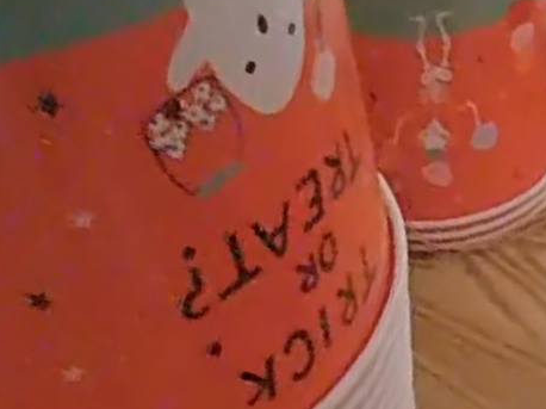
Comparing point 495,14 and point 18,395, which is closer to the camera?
point 18,395

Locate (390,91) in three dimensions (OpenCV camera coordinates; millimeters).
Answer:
(58, -56, 462)

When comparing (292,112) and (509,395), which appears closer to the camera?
(292,112)

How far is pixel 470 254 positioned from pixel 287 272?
31.6 centimetres

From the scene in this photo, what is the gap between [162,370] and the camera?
0.626ft

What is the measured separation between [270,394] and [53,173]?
0.248ft

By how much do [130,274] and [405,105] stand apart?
309 millimetres

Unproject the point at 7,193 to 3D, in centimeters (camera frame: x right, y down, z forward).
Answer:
(-4.3, -0.2, 16.0)

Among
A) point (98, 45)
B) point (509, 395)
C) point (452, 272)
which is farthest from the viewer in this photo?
point (452, 272)

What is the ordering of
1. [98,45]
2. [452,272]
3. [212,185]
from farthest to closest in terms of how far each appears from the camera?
1. [452,272]
2. [212,185]
3. [98,45]

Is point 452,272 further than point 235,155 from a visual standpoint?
Yes

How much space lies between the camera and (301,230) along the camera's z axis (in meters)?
0.199

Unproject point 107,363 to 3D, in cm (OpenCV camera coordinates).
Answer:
(-3.1, 3.0, 18.6)

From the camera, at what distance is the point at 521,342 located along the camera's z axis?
45.2cm

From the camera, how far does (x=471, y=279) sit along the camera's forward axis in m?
0.485

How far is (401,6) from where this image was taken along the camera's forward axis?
0.440 meters

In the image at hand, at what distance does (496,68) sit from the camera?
0.462 m

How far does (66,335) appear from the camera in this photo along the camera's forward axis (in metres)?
0.181

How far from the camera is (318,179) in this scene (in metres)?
0.201

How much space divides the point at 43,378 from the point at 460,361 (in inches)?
11.65

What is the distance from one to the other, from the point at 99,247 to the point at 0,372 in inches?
1.35

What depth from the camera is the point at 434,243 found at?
19.66 inches
